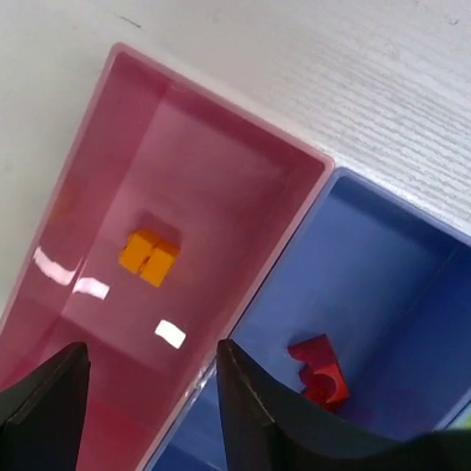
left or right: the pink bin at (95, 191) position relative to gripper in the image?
left

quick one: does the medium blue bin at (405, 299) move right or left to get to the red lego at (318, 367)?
left

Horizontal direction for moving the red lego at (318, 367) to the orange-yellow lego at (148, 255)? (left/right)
left

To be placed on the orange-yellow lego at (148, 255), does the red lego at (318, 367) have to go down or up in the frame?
up

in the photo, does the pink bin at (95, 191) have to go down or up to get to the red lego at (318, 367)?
down

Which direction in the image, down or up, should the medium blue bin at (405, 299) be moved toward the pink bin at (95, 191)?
up

